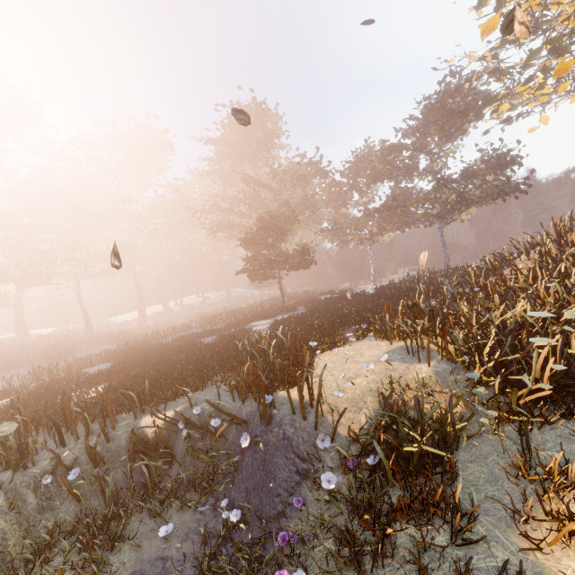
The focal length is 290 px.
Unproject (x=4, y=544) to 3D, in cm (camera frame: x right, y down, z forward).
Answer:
(-515, 466, 522)

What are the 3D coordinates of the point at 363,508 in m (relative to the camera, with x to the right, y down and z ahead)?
(1.07, 3.12, 4.06)

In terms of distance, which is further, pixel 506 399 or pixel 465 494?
pixel 506 399

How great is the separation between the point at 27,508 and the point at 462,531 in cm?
780

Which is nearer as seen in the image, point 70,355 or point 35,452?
point 35,452

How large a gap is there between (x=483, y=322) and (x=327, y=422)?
526cm

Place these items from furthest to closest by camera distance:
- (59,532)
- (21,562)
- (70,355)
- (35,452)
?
(70,355)
(35,452)
(59,532)
(21,562)

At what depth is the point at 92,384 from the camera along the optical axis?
13797 millimetres

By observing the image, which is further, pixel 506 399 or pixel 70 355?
pixel 70 355

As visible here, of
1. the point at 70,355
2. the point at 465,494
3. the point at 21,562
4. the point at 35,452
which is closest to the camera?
the point at 465,494

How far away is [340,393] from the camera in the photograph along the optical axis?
19.7ft

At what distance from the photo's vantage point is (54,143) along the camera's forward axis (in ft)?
156

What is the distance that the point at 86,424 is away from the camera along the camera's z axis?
25.3 feet

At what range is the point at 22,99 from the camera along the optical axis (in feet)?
142

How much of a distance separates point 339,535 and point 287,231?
23540mm

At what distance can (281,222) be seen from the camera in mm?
25203

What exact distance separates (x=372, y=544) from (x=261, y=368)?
4.05 meters

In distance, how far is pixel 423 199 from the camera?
97.3 ft

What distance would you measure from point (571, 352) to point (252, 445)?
7.01 m

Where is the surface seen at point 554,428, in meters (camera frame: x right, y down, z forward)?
(4.52, 2.38, 4.86)

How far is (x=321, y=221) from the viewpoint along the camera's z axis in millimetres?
41469

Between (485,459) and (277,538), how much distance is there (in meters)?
3.45

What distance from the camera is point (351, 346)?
33.0ft
